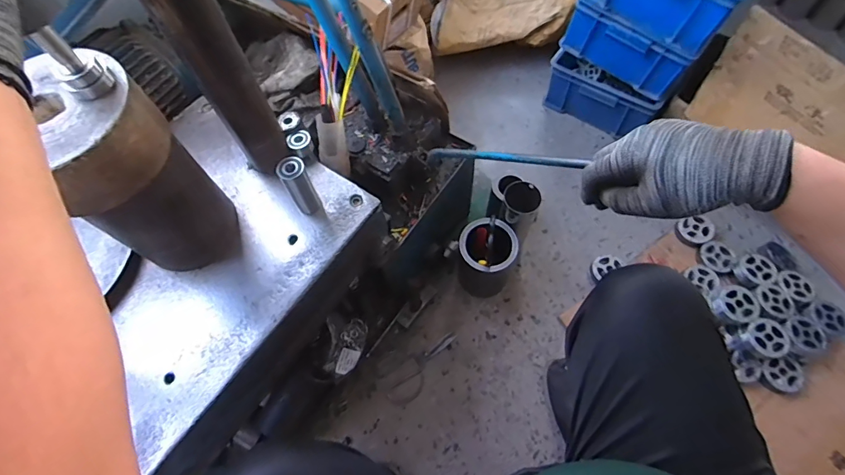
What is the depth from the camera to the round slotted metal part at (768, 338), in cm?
86.8
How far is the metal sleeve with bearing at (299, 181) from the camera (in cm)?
58.2
